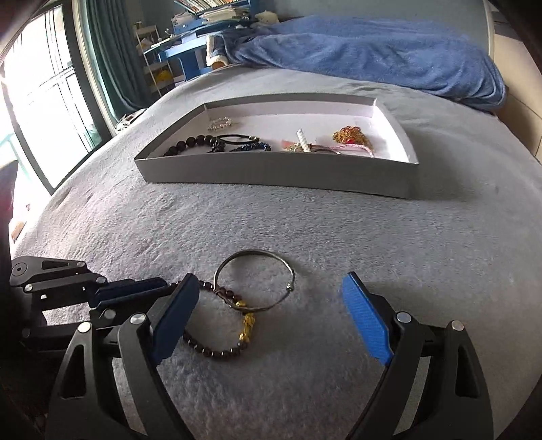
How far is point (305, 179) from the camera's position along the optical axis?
169 mm

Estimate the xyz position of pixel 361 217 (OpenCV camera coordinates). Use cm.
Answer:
(7.1, -0.4, 14.8)

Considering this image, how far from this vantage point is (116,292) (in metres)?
0.10

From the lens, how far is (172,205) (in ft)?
0.61

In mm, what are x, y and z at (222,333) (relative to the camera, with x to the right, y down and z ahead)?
(-26, 64, 104)

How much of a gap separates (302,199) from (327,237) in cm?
4.2

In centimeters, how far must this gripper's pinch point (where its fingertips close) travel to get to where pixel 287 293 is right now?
1.6

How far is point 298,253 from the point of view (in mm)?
135

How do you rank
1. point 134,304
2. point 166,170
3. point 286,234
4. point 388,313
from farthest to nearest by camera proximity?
1. point 166,170
2. point 286,234
3. point 134,304
4. point 388,313

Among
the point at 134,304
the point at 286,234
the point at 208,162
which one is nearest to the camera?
the point at 134,304

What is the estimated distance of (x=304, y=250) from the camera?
5.35 inches

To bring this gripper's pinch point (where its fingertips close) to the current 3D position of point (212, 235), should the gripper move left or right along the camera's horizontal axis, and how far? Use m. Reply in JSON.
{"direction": "left", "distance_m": 0.043}

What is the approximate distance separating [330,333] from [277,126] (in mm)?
261

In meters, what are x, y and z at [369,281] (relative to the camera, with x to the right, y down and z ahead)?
(0.062, 0.037, 0.114)

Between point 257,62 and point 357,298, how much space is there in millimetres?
986

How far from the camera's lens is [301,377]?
8.3 cm

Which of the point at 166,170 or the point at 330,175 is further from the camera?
the point at 166,170

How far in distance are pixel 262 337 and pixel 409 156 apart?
178mm

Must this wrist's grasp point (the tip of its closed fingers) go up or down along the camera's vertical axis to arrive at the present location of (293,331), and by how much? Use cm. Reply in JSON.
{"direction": "down", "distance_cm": 2.3}

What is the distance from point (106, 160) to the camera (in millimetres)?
307

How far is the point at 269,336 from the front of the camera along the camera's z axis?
10.1 cm

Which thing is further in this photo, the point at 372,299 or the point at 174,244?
the point at 174,244

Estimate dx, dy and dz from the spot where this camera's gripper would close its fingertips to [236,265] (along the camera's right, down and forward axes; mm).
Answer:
(-22, -8, 6)

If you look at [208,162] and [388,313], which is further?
[208,162]

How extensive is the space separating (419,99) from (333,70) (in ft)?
1.28

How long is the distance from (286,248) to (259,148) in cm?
14.0

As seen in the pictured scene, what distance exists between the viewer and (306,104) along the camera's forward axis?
280mm
